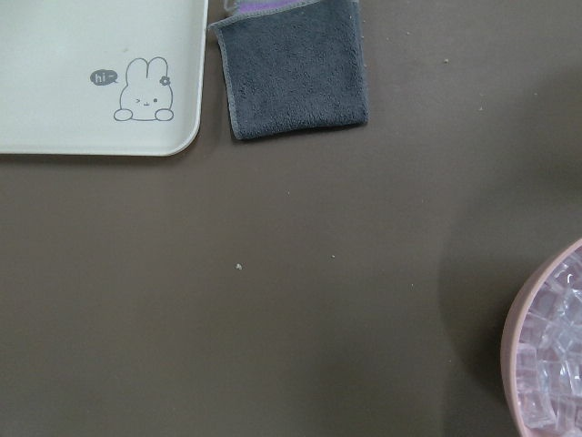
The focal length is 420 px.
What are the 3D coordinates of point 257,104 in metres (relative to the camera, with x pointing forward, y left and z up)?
(0.376, 0.031, 0.101)

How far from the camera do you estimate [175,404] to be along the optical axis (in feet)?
1.20

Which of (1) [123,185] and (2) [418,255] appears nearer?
(2) [418,255]

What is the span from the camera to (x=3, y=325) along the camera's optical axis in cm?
39.6

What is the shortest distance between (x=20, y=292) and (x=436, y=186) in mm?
395

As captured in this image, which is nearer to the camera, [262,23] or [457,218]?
[457,218]

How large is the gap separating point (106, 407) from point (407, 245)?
0.990ft

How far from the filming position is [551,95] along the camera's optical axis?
1.159ft

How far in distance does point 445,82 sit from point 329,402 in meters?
0.29

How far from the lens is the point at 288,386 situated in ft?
1.17

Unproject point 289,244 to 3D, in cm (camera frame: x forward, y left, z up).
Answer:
(36.9, 0.2, -2.4)

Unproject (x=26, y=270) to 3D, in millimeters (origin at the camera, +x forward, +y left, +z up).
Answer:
(399, 252, -51)

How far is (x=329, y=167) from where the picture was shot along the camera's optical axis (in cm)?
37.1

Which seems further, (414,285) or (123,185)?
(123,185)

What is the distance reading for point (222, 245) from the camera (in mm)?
377

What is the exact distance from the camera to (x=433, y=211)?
0.36m

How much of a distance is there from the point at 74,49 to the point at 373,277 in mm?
364

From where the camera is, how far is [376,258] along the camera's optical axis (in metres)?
0.36

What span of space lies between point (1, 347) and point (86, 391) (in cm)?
9.6

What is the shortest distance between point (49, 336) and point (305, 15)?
377 mm

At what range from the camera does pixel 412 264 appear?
0.35 meters
